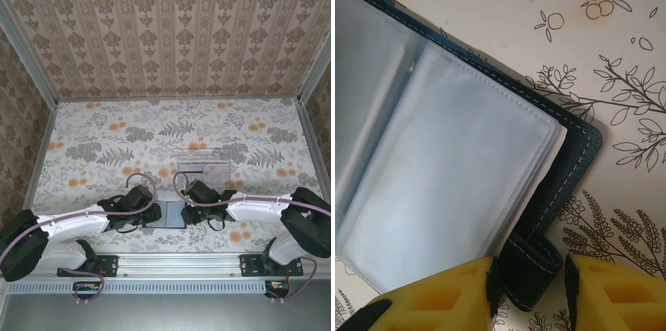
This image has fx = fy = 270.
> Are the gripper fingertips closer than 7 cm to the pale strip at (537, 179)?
Yep.
